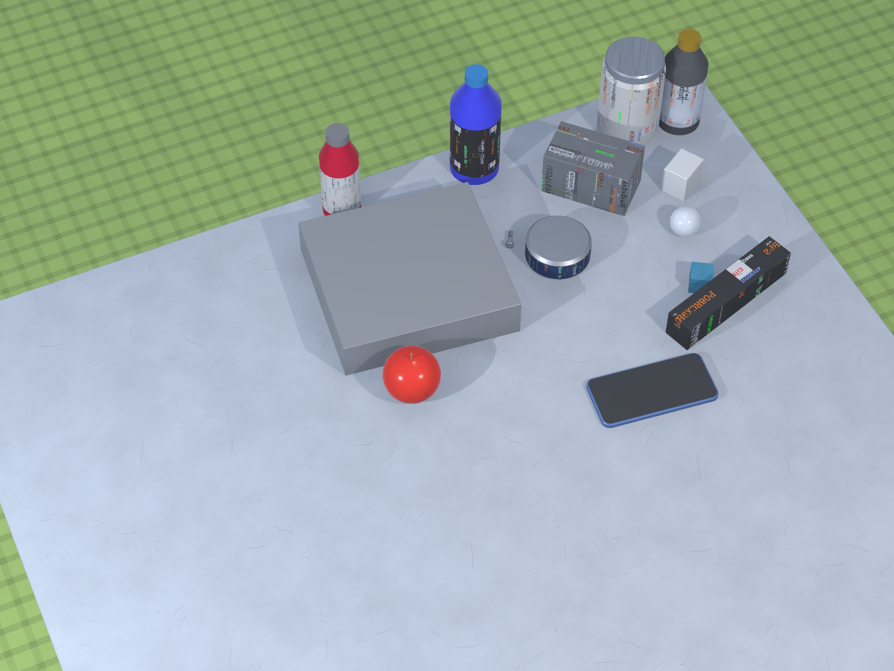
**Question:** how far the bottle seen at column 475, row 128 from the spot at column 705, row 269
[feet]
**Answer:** approx. 1.1 ft

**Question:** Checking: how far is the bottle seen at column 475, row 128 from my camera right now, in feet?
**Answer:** approx. 8.1 ft

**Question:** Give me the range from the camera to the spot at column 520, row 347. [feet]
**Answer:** approx. 7.8 ft

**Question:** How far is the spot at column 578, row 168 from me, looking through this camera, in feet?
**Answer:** approx. 8.2 ft

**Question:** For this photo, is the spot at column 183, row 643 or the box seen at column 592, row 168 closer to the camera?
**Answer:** the spot at column 183, row 643

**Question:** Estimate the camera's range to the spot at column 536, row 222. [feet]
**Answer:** approx. 8.1 ft

